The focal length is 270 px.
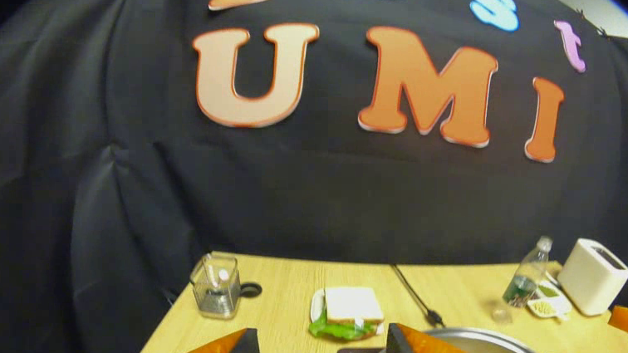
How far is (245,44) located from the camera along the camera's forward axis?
60.6 centimetres

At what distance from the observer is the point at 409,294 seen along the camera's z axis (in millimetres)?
636

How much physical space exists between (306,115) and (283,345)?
0.61 metres

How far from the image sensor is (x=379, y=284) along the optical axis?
68.3 centimetres

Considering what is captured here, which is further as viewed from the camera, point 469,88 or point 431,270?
point 431,270

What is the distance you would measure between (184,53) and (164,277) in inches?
32.52

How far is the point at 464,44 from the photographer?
56.1 cm

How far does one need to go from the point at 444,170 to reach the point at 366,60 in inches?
15.46

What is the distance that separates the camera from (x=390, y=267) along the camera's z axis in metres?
0.78

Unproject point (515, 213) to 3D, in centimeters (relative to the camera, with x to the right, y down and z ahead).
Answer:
(68.9, 11.4, 71.0)

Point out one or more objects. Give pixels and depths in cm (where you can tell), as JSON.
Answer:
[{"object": "wire holder", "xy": [215, 295]}, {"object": "plate", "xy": [318, 305], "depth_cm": 57.9}]

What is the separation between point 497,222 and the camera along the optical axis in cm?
72.2

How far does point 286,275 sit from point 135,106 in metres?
0.72

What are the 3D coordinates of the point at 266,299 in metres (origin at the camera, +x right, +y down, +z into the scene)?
(-0.124, 0.350, 0.598)

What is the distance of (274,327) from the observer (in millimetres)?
503

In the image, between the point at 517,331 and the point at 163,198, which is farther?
the point at 163,198

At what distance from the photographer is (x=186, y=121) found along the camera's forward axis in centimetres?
68.1
